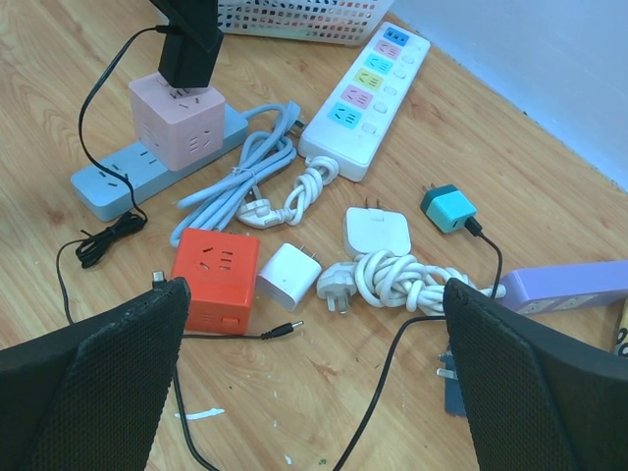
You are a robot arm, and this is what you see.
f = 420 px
approach-axis distance from fingertips to the pink adapter (millimeters) = 215
the pink adapter side-to-side offset from the gripper axis (millimeters) = 121 left
